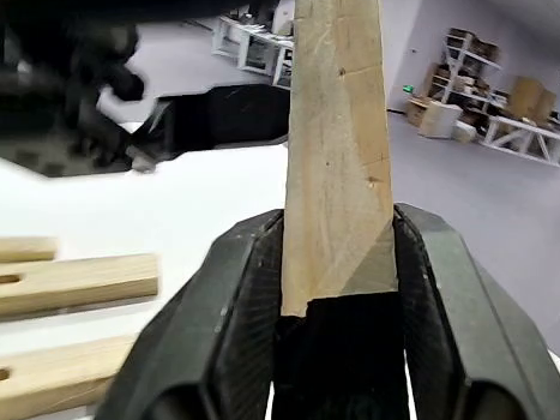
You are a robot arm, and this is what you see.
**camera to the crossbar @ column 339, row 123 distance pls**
Around 0.102 metres

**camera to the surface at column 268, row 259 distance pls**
Around 0.082 metres

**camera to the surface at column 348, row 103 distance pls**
Around 0.103 metres

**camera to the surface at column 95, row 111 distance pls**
Around 0.146 metres

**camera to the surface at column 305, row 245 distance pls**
Around 0.093 metres

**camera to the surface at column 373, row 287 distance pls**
Around 0.088 metres

